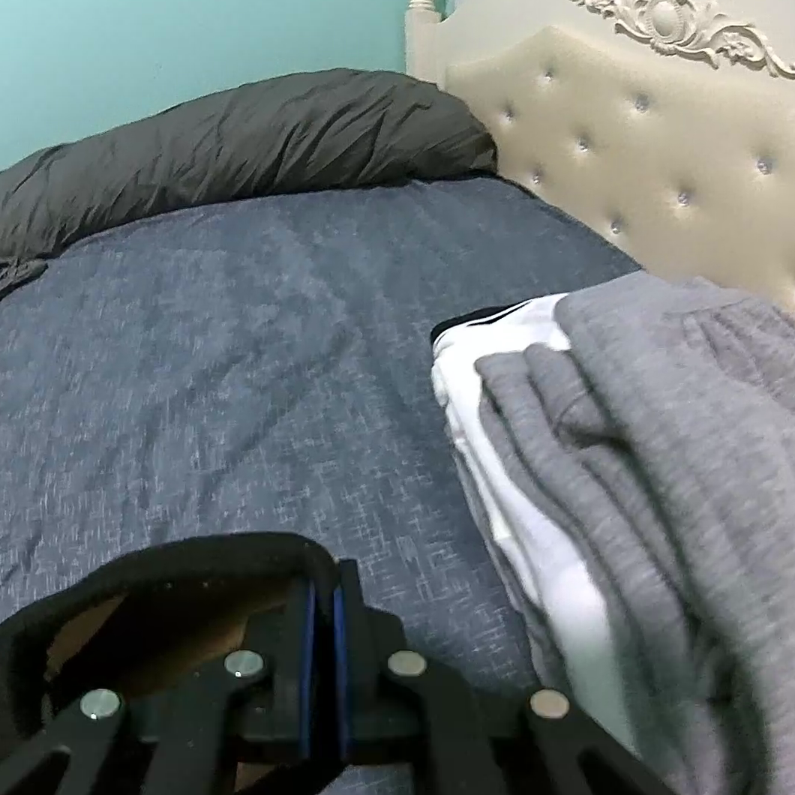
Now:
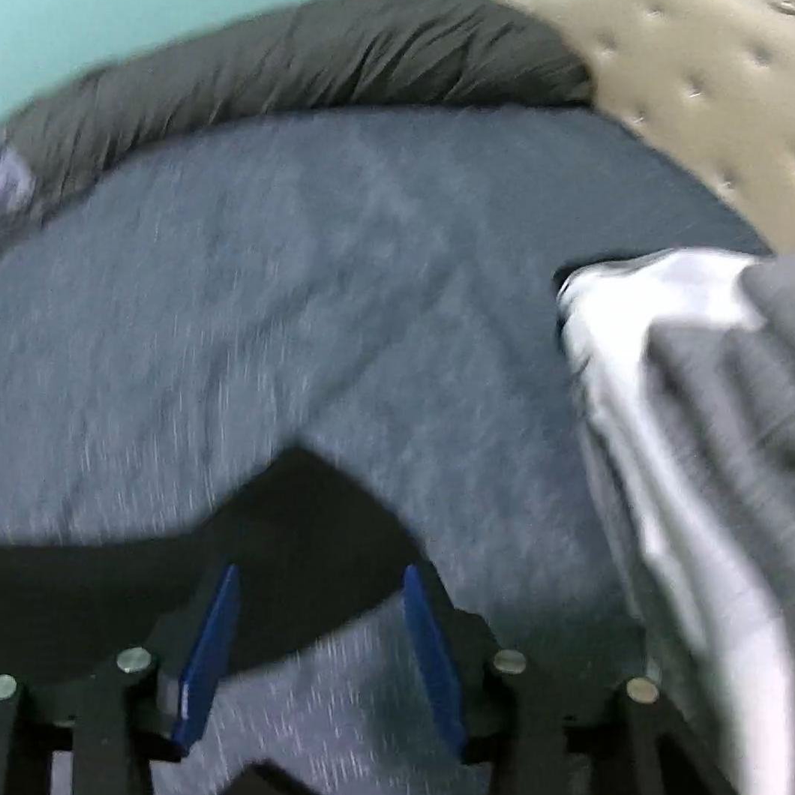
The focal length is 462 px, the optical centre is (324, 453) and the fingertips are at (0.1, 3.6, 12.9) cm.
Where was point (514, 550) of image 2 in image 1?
[399, 560]
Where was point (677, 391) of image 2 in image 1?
[497, 407]
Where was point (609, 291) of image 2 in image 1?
[472, 340]
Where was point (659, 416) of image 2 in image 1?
[488, 429]
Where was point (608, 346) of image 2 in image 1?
[457, 384]
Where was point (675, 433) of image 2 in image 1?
[498, 439]
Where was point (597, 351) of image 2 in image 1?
[449, 389]
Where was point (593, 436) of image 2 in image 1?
[460, 461]
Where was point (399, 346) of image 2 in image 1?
[302, 403]
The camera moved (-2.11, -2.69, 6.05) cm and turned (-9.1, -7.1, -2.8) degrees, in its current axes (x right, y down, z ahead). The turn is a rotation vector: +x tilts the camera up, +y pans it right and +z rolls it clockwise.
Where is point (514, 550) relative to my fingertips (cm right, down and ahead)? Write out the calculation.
Match in image 1: (399, 560)
Lens distortion: too large to triangulate
Depth ≈ 23.6 cm
Right of the camera ≈ 10.5 cm
Down from the camera ≈ 5.4 cm
Offset = (right, down, depth) - fingertips = (10.5, 5.4, 23.6) - (0.1, 3.6, 12.9) = (10.4, 1.8, 10.7) cm
Between the fingers? no
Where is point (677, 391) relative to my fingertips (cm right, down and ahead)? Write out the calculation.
Match in image 1: (497, 407)
Lens distortion: too large to triangulate
Depth ≈ 13.7 cm
Right of the camera ≈ 13.5 cm
Down from the camera ≈ -2.3 cm
Offset = (right, down, depth) - fingertips = (13.5, -2.3, 13.7) - (0.1, 3.6, 12.9) = (13.4, -5.9, 0.8) cm
Between the fingers? no
